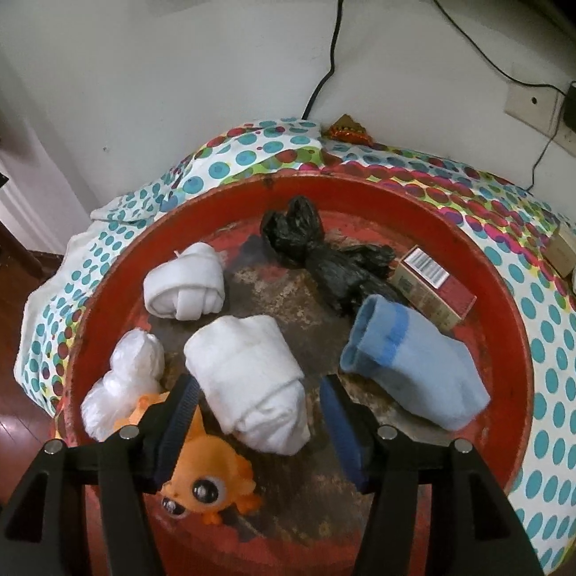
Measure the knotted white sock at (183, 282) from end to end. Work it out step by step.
Physical size ≈ 4.6 cm
Opposite edges: (181, 253), (186, 320)
Size in pixels = √((186 − 181)² + (320 − 253)²) = 67 px
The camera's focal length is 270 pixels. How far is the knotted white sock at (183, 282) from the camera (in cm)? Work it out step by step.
Distance = focal length × physical size ÷ size in pixels = 270 × 4.6 ÷ 67 = 18.5 cm
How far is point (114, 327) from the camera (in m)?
0.197
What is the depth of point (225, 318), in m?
0.145
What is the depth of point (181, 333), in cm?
20.0
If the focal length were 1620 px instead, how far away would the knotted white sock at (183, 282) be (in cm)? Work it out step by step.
Distance = focal length × physical size ÷ size in pixels = 1620 × 4.6 ÷ 67 = 111.2 cm
